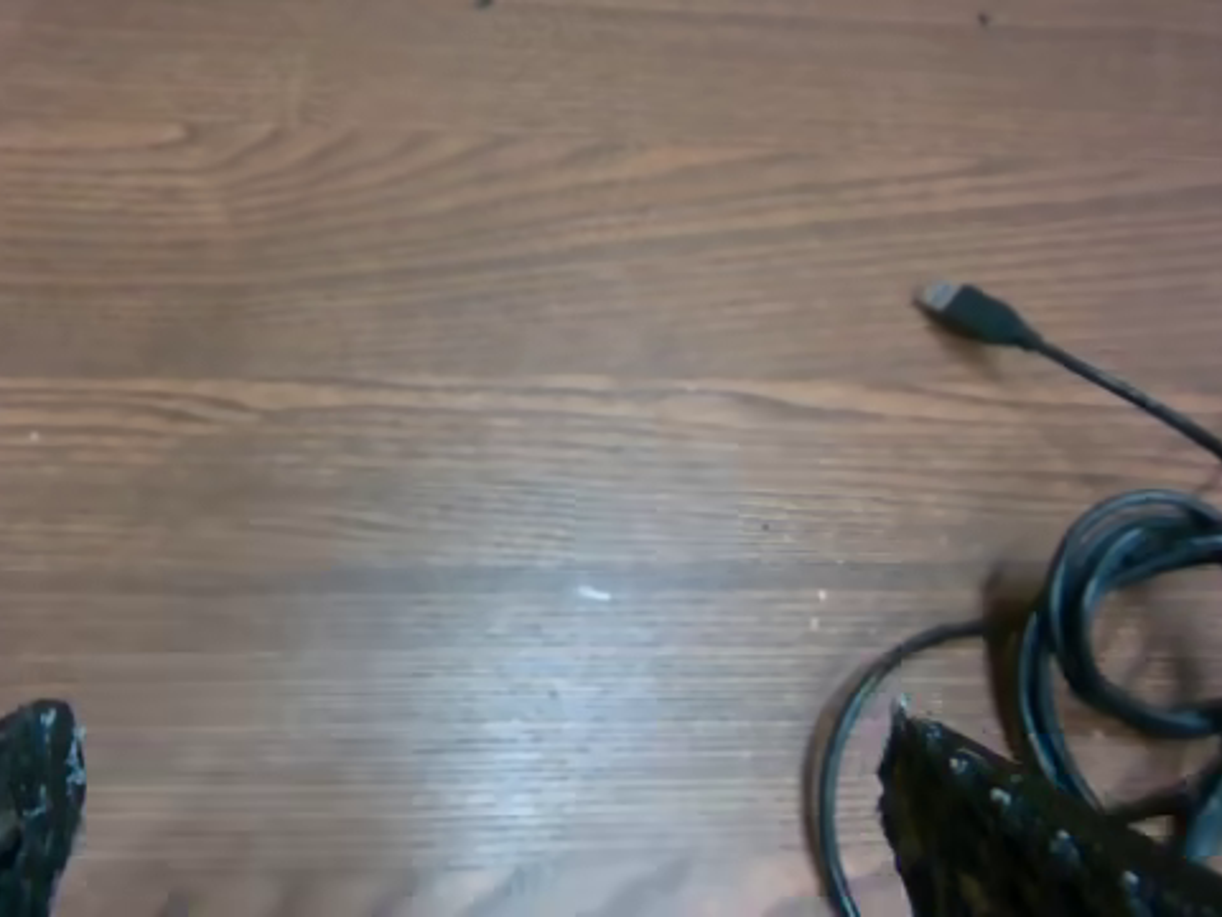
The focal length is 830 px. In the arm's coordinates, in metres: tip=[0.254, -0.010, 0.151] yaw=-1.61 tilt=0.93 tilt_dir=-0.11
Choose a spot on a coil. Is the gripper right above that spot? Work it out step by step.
Coil: pixel (1144, 625)
Spot straight below the gripper: (438, 831)
Offset right in the image ~ 0.248 m
Offset up in the image ~ 0.068 m
Image right, in the arm's axes = (cos(yaw), sin(yaw)) = (cos(-1.61), sin(-1.61)) = (-0.039, -0.999)
Image up, in the arm's axes = (-sin(yaw), cos(yaw)) = (0.999, -0.039)
Move = offset right * image right + offset up * image up = 0.248 * (-0.039, -0.999) + 0.068 * (0.999, -0.039) = (0.058, -0.250) m
New position = tip + move = (0.254, -0.010) + (0.058, -0.250) = (0.312, -0.260) m
Length of the move = sqrt(0.058**2 + (-0.250)**2) = 0.257 m
Lined up (within 0.02 m)? 0.257 >= 0.02, so no
